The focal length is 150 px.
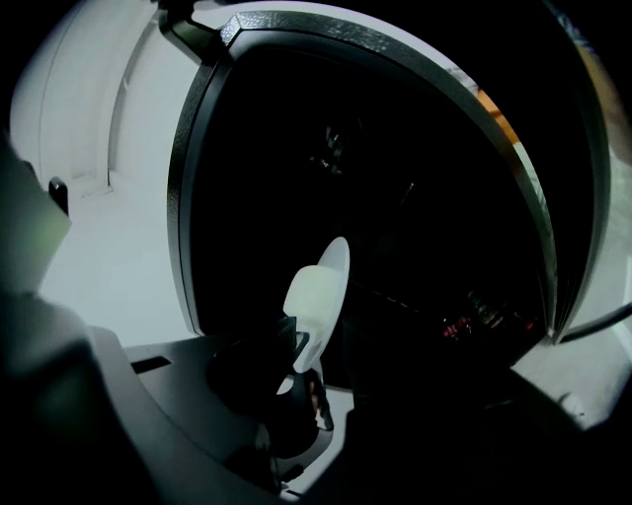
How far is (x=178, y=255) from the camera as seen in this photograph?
3.90 inches

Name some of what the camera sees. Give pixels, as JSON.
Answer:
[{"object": "plate", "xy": [331, 280]}]

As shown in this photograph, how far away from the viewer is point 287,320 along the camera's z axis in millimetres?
94

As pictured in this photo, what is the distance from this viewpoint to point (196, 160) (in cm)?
6.7
